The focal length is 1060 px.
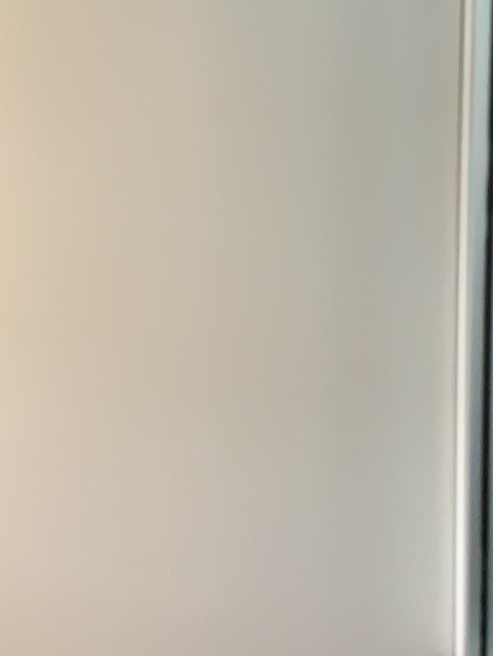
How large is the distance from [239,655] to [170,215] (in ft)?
3.94

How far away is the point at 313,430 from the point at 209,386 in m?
0.29

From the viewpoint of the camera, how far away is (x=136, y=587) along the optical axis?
110 inches

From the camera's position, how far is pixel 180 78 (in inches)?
98.3

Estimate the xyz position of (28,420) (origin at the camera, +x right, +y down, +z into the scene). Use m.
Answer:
(-0.54, 0.23, 2.65)

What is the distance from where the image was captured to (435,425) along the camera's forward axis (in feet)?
9.03

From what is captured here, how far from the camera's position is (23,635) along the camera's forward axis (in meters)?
2.79

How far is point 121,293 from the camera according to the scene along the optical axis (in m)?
2.60

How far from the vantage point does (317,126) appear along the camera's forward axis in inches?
100

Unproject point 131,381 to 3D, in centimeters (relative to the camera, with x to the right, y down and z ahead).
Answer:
(-29, 13, 265)

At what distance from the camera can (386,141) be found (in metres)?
2.57

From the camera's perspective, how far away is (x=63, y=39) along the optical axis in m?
2.45

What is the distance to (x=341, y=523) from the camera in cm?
279

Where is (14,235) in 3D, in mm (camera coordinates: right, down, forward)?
(-557, -224, 2543)
